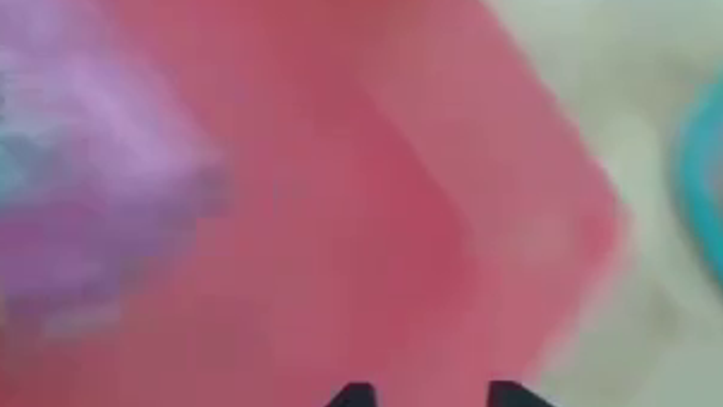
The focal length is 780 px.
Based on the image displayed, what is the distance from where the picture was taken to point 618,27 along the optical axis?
377 mm

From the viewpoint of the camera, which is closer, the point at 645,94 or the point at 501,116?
the point at 501,116

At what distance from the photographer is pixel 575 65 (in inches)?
14.17

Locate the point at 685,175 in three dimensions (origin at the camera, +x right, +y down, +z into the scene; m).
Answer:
(0.158, -0.013, 0.382)

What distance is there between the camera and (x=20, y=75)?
4.75 inches

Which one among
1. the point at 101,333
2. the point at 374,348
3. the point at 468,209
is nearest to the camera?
the point at 101,333

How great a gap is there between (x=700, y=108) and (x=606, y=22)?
2.80 inches

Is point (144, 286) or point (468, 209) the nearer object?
point (144, 286)

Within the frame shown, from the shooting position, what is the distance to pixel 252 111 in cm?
27.4

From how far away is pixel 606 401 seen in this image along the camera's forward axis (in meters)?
0.34

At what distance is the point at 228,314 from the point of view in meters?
0.26

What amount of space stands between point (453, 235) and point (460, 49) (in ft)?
0.26

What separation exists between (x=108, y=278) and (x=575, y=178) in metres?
0.18

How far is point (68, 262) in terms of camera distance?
0.396 ft

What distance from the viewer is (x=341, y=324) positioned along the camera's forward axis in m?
0.28

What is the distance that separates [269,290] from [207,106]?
6.6cm

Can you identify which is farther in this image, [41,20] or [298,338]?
[298,338]

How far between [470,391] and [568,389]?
5.4 cm

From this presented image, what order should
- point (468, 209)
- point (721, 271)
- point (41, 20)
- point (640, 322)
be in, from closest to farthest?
point (41, 20) < point (468, 209) < point (640, 322) < point (721, 271)

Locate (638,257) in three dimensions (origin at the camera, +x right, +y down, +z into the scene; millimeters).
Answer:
(130, 26, 364)

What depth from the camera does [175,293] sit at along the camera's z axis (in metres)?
0.25

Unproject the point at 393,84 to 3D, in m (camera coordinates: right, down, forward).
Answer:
(0.012, -0.043, 0.289)

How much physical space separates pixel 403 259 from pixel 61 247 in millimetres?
188
